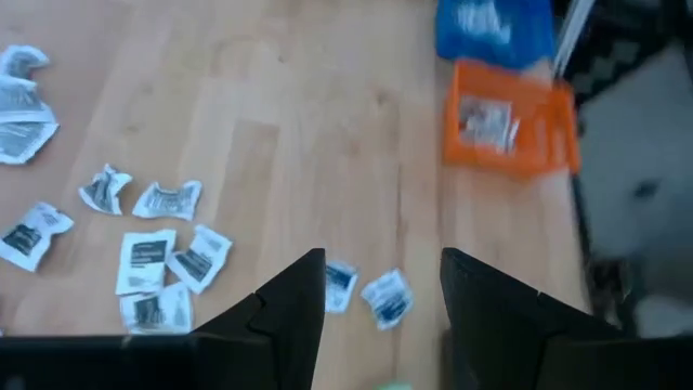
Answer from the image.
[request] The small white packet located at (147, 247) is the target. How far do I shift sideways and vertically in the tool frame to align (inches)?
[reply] Aligning the claw with the small white packet located at (147, 247) in the tool frame takes 7.7 inches to the left and 3.8 inches down.
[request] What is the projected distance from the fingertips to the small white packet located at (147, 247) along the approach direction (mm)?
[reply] The small white packet located at (147, 247): 188 millimetres.
